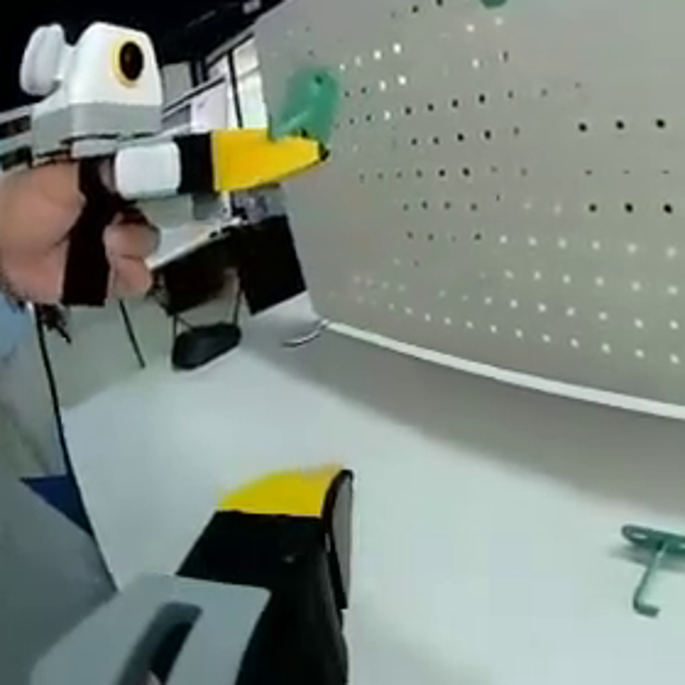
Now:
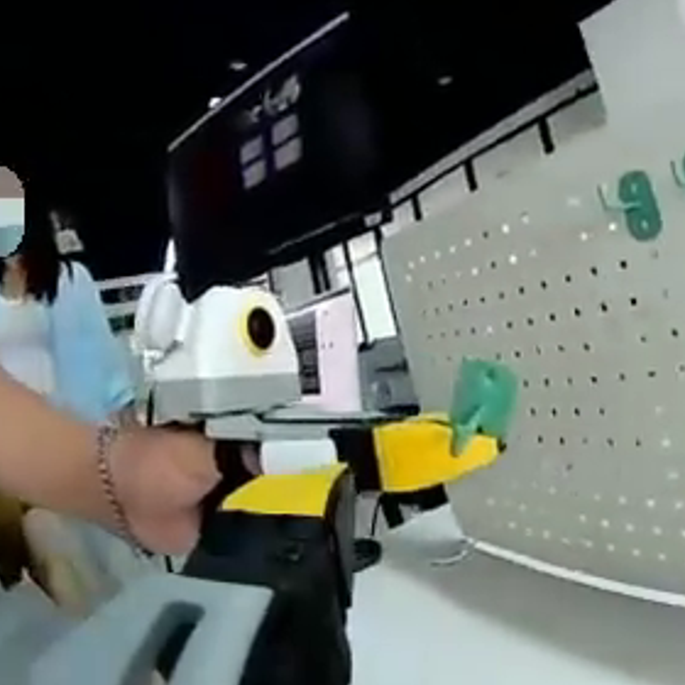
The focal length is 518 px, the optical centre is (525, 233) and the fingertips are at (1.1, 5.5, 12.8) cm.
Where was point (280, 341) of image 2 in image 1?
[147, 75]
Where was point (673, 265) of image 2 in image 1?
[517, 30]
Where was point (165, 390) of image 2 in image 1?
[40, 127]
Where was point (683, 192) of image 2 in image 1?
out of view
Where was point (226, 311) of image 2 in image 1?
[101, 44]
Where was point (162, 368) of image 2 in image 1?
[40, 108]
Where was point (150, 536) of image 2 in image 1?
[22, 278]
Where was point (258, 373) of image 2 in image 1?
[125, 102]
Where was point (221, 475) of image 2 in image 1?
[85, 199]
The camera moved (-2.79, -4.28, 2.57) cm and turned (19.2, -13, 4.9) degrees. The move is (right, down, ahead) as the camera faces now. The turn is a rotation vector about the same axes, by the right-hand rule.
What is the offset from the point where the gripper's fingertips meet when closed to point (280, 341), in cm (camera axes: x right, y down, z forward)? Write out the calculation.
In image 1: (147, 75)
Lens distortion: too large to triangulate
Estimated depth ≈ 25.0 cm
Right of the camera ≈ -13.1 cm
Down from the camera ≈ 5.8 cm
From the fingertips = (right, down, depth) - fingertips = (-13.1, 5.8, 25.0) - (1.1, 5.5, 12.8) = (-14.2, 0.3, 12.2) cm
Would the fingertips close on that exact spot? no
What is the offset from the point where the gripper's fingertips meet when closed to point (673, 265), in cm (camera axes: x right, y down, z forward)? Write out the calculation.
In image 1: (517, 30)
Lens distortion: too large to triangulate
Estimated depth ≈ 31.4 cm
Right of the camera ≈ 9.3 cm
Down from the camera ≈ 2.0 cm
From the fingertips = (right, down, depth) - fingertips = (9.3, 2.0, 31.4) - (1.1, 5.5, 12.8) = (8.2, -3.5, 18.6) cm
Would the fingertips close on that exact spot? no
